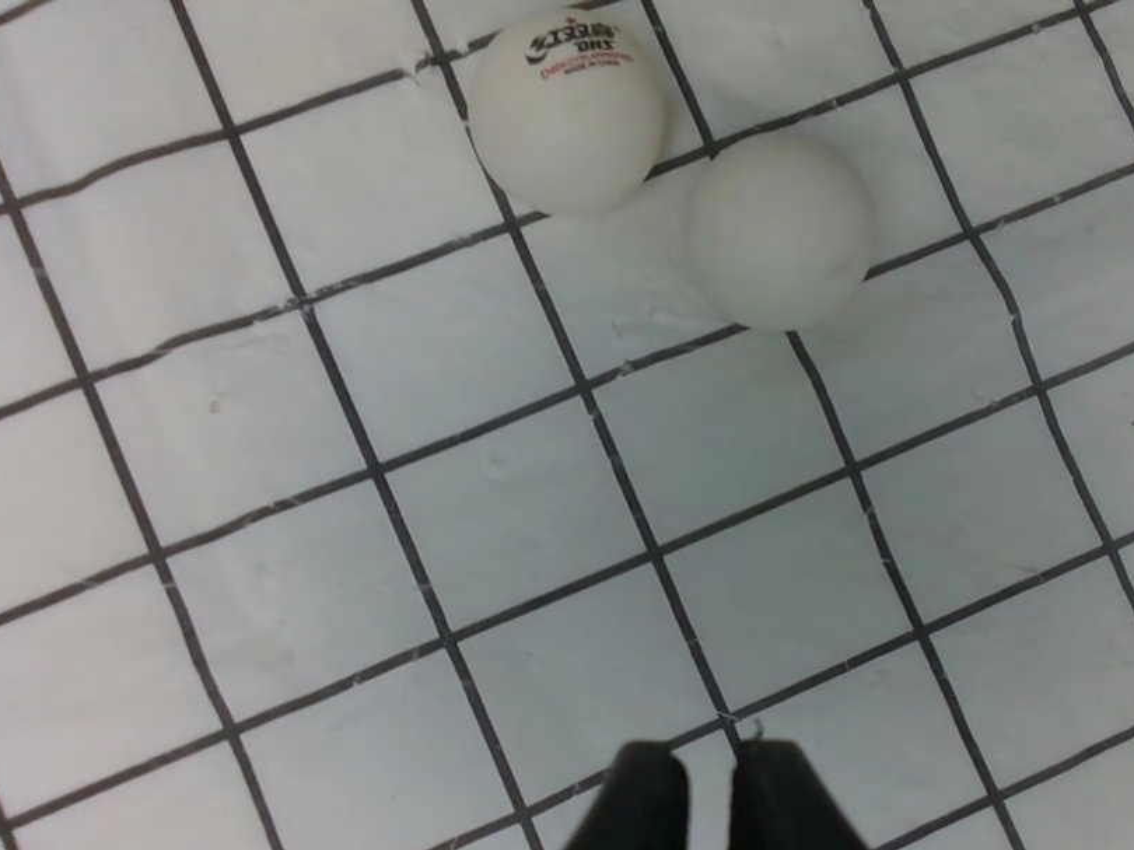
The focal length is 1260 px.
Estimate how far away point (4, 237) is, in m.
0.262
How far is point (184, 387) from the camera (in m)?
0.263
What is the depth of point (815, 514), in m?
0.275
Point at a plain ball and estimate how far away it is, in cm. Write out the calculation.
Pixel: (780, 228)
Endpoints: (759, 134), (800, 328)
Span in the image = sqrt((800 - 759)^2 + (328 - 134)^2) = 198 px
Actual span: about 3.9 cm
Depth = focal length * actual span / span in the image = 1260 * 3.9 / 198 = 24.8 cm
